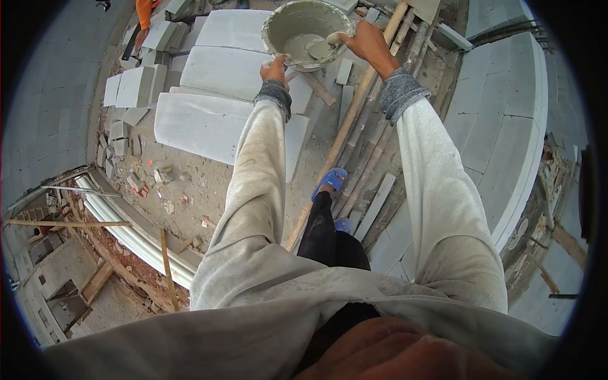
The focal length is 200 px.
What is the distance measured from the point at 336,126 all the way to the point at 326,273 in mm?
1270

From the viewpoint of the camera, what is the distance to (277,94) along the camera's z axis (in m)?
0.377

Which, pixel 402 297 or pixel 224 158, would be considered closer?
pixel 402 297

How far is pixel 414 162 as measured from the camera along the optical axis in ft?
0.862

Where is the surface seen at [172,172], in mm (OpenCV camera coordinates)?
(-1268, -236, 1666)

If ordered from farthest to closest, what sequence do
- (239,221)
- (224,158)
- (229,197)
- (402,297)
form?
(224,158) → (229,197) → (239,221) → (402,297)

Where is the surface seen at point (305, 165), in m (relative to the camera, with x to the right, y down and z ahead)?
(0.062, -0.226, 1.479)

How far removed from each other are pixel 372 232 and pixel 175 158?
1974 millimetres

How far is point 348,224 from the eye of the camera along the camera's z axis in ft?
4.456

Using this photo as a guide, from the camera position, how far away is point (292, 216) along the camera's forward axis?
5.415ft

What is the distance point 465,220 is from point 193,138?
2.399 feet

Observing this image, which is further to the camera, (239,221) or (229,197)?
(229,197)

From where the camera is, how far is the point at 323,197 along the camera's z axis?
109.3 cm

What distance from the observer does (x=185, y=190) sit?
70.33 inches

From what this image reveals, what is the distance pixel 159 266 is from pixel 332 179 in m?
2.093

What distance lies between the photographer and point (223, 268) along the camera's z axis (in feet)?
0.699

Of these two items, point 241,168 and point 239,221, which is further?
point 241,168

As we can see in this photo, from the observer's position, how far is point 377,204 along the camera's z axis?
54.19 inches

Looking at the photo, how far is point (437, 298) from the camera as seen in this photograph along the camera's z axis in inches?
4.74

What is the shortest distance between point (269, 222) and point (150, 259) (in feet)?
7.814

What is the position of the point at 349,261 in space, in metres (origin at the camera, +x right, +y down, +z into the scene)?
(0.199, 0.252, 0.694)

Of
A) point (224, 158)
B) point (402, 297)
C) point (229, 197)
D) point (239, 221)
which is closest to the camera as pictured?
point (402, 297)

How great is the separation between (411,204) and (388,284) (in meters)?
0.135
